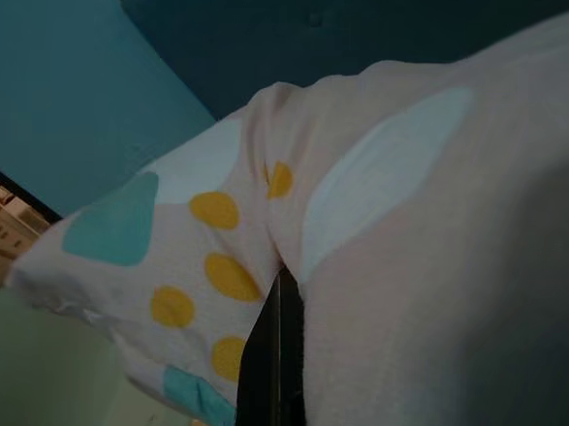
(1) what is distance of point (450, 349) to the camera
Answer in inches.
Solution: 2.4 in
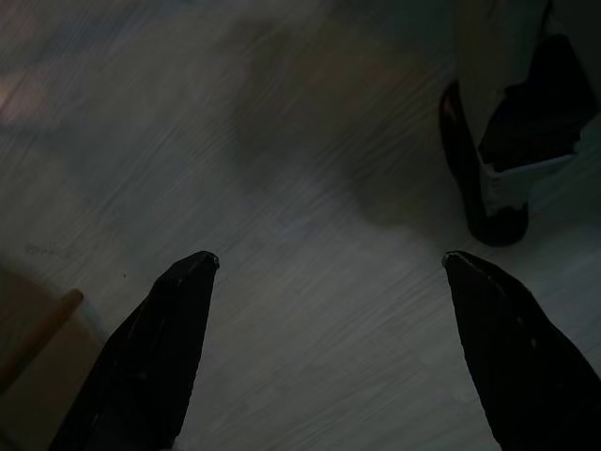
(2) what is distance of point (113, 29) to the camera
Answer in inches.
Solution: 17.6 in
